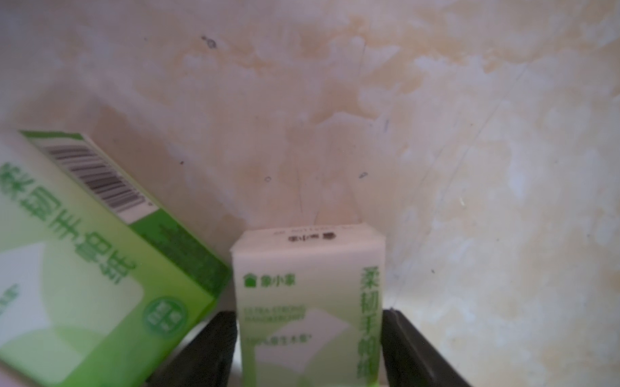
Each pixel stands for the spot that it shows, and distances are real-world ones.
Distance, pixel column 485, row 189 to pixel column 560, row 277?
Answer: 0.067 metres
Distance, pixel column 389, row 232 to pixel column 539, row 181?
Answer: 0.079 metres
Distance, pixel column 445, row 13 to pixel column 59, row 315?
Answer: 0.164 metres
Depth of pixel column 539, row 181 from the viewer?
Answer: 0.112 metres
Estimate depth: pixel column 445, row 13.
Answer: 0.094 metres
